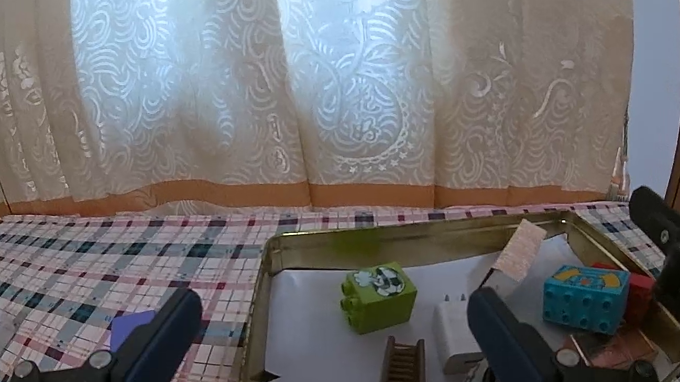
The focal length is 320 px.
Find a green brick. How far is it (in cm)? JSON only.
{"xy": [380, 296], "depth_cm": 19.2}
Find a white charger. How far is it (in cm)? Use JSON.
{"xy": [453, 330], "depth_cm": 17.5}
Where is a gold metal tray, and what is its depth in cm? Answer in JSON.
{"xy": [259, 302], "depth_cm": 18.6}
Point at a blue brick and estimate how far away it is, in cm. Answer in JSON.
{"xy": [584, 296], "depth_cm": 15.8}
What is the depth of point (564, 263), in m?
0.240
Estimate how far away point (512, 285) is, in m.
0.188
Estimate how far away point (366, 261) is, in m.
0.255
